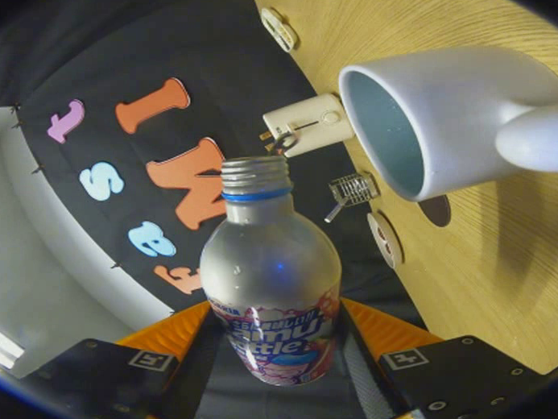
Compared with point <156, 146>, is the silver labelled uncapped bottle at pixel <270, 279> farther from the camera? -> No
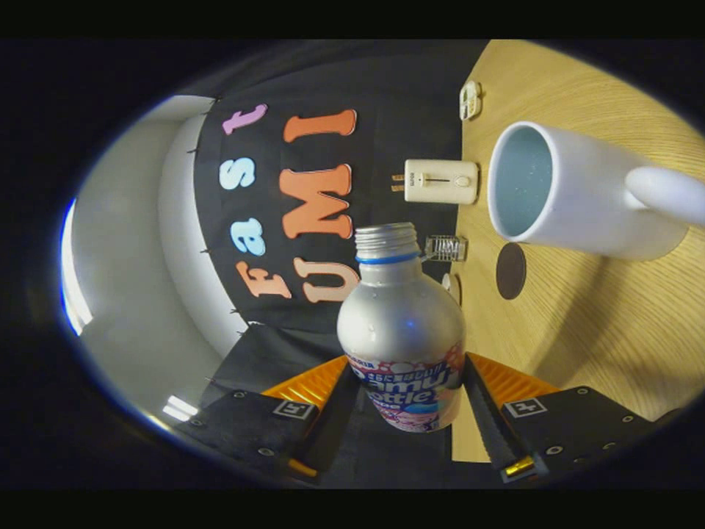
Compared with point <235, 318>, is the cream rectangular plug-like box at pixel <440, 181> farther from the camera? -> No
